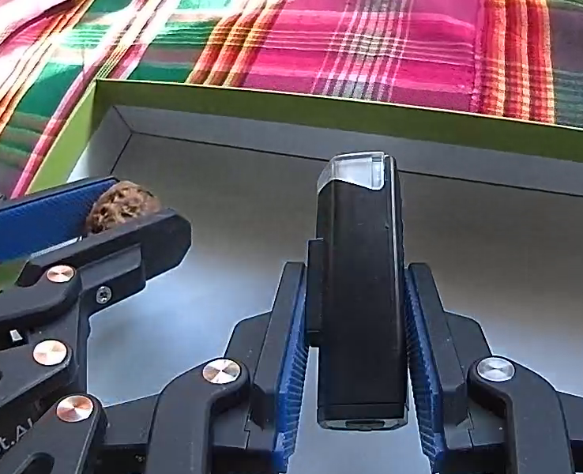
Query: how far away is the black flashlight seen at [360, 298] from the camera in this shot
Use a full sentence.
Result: By my estimate, the black flashlight seen at [360, 298] is 105 millimetres from the camera.
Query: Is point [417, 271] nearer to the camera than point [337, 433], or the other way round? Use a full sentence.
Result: Of point [337, 433] and point [417, 271], the camera is closer to point [417, 271].
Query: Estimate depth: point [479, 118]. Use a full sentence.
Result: The image puts point [479, 118] at a depth of 126 millimetres.
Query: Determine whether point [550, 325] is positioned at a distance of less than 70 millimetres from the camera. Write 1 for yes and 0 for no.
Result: 0
